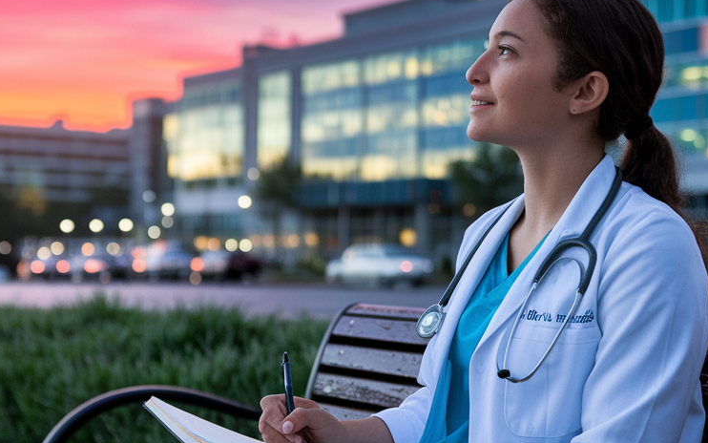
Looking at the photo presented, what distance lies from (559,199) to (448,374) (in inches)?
17.2

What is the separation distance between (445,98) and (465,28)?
4.26 meters

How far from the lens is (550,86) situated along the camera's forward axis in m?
2.11

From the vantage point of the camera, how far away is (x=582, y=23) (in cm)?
208

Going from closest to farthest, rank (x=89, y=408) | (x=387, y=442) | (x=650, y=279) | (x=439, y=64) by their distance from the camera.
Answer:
(x=650, y=279)
(x=387, y=442)
(x=89, y=408)
(x=439, y=64)

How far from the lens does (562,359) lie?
1848 mm

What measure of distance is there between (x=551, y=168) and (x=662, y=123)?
50.6 m

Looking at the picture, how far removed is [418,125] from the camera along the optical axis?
62.4m

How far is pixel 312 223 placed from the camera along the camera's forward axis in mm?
70650

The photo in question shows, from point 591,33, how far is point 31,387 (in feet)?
13.5

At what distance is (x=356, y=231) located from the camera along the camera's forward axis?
6737cm

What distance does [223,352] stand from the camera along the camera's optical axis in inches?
201

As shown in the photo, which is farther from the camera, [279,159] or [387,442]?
[279,159]

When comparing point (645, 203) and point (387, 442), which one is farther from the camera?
point (387, 442)

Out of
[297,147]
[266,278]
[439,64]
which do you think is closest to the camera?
[266,278]

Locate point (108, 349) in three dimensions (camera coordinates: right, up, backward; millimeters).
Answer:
(-1476, -771, -6287)

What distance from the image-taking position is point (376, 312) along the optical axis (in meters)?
3.32

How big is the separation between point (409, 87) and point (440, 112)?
2974 millimetres

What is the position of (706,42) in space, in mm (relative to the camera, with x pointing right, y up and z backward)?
(16043, 8138, -47655)

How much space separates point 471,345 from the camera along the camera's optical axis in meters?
2.16

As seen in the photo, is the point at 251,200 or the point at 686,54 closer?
the point at 686,54

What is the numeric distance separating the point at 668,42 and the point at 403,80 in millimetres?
18898

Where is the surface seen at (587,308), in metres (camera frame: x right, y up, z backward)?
(0.41, -0.15, -1.85)
